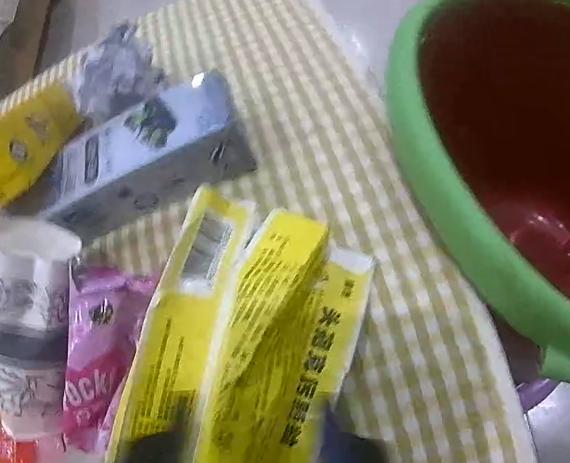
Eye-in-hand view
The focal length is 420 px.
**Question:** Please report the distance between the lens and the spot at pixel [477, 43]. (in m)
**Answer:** 0.234 m

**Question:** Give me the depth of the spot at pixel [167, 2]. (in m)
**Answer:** 1.161 m

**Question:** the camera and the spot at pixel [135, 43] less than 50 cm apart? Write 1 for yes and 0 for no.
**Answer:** 1

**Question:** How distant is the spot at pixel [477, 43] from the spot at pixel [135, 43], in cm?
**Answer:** 20.7 cm

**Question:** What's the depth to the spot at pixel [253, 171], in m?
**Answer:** 0.213 m

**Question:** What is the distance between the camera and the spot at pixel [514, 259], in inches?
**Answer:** 5.4 in

